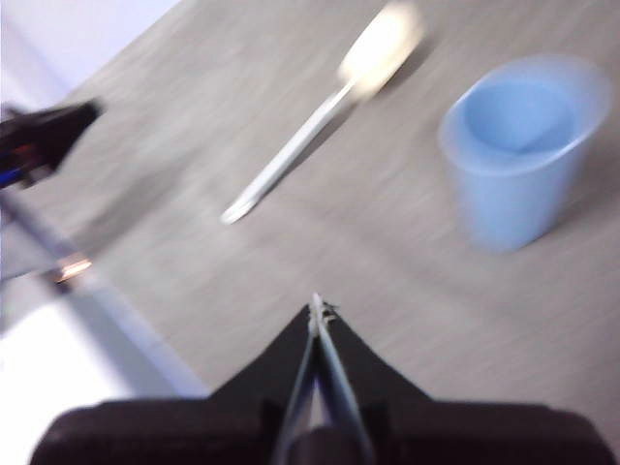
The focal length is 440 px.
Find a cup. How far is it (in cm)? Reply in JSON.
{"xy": [515, 136], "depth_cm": 32.3}
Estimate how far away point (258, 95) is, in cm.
57.0
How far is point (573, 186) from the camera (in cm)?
35.6
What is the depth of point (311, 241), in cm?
40.9
